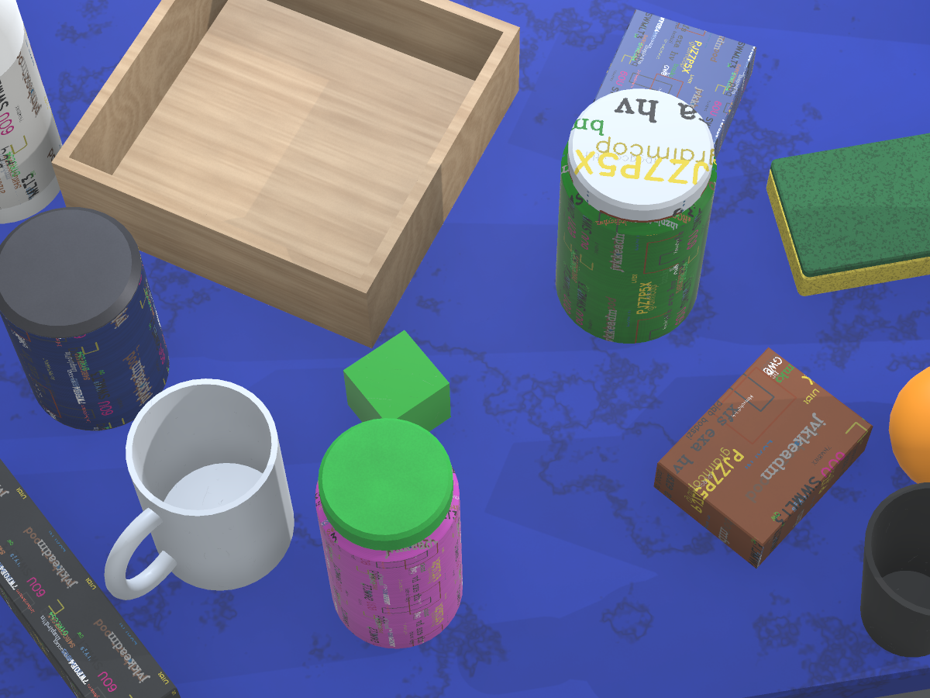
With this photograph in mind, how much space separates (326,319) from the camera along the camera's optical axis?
113.2 centimetres

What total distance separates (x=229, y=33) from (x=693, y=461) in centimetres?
38.4

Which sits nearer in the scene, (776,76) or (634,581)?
(634,581)

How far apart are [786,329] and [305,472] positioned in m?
0.268

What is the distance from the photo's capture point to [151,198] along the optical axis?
43.84 inches

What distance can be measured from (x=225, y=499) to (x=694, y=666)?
0.253 meters

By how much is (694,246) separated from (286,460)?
0.783ft

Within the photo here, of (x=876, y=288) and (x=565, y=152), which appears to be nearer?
(x=565, y=152)

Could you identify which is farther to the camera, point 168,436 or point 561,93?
point 561,93

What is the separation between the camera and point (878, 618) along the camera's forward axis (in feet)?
3.349

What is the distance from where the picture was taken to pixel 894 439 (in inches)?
42.01

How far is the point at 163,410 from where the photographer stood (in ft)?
3.381

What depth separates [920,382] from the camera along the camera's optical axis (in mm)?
1063

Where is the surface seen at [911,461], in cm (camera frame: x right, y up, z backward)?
(22.3, -5.6, -105.9)

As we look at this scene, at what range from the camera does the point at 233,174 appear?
46.73 inches

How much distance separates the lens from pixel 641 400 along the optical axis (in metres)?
1.120

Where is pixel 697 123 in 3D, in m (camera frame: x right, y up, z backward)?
(0.114, 0.110, -1.039)
